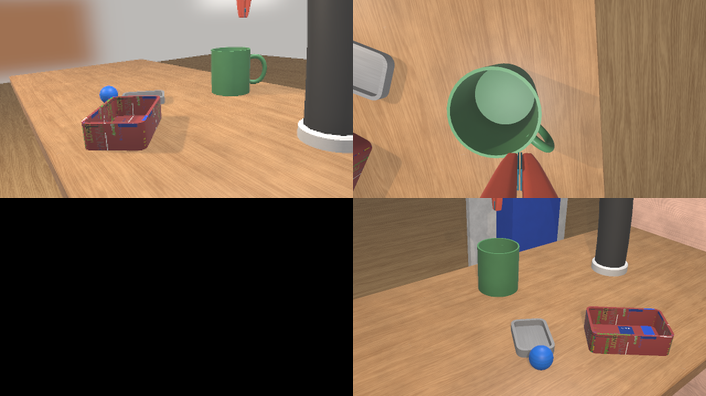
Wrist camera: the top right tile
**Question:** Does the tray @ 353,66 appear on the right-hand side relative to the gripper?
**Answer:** nope

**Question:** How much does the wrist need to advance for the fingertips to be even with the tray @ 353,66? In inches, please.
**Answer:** 6.7

